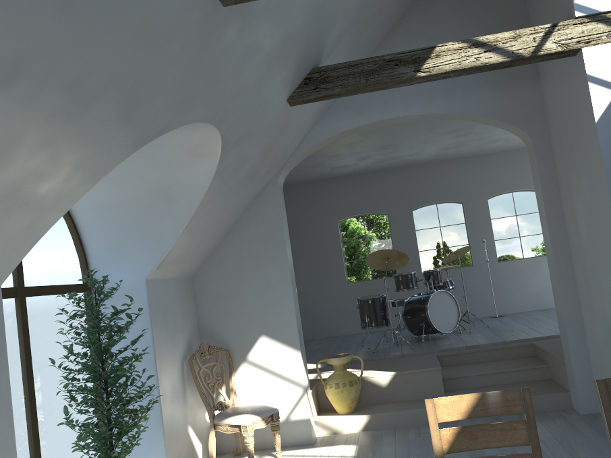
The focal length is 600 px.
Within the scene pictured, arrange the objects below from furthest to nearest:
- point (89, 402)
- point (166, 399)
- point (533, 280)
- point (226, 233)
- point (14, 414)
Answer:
point (533, 280) > point (226, 233) > point (166, 399) > point (89, 402) > point (14, 414)

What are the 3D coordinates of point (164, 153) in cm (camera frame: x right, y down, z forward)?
(-105, -56, 448)

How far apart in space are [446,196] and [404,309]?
9.64 ft

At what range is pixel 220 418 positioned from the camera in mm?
5542

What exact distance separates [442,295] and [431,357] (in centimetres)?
163

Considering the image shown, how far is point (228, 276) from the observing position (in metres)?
6.20

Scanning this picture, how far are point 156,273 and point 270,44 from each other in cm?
230

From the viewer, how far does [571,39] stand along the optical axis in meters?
4.62

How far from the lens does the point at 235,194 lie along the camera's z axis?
5536 millimetres

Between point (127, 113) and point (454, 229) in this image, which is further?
point (454, 229)

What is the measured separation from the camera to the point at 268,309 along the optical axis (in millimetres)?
6113

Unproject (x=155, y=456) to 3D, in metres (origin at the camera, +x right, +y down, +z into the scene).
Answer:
(-1.24, 1.89, 4.99)

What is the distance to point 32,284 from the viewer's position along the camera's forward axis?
4.41m

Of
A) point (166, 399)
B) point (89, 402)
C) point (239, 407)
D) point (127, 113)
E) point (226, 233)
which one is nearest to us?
point (127, 113)

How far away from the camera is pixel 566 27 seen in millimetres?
4619

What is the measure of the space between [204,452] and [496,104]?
445cm

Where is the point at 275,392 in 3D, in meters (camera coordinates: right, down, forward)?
(-0.30, 1.65, 6.05)

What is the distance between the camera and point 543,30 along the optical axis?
15.2ft

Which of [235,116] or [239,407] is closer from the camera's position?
[235,116]

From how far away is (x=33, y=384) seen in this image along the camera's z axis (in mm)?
4223

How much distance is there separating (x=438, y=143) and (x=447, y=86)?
11.3 feet

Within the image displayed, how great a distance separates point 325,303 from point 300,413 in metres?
5.23

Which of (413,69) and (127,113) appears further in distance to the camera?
(413,69)
